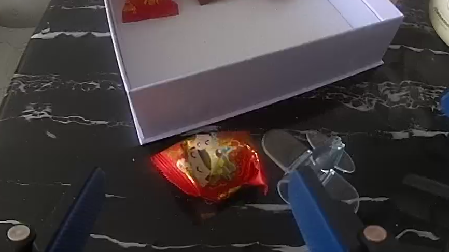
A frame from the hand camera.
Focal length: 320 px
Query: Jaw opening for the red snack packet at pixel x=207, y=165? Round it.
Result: 6 centimetres
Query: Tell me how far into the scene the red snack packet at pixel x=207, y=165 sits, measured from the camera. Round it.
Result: 18 centimetres
